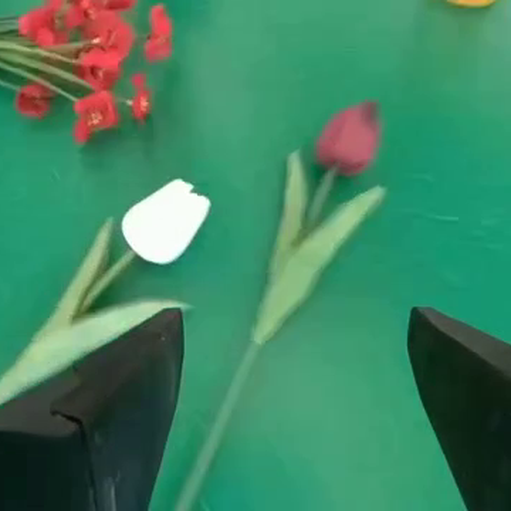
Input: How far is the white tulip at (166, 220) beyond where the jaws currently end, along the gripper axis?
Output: 14.3cm or so.
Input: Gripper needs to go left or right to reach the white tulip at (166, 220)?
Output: Confirmed: left.
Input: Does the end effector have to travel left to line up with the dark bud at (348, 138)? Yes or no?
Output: no
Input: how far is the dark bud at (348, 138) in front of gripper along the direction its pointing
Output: 18.2cm more.
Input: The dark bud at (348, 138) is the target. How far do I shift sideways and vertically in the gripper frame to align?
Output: Go 4.6cm right and 2.3cm up.
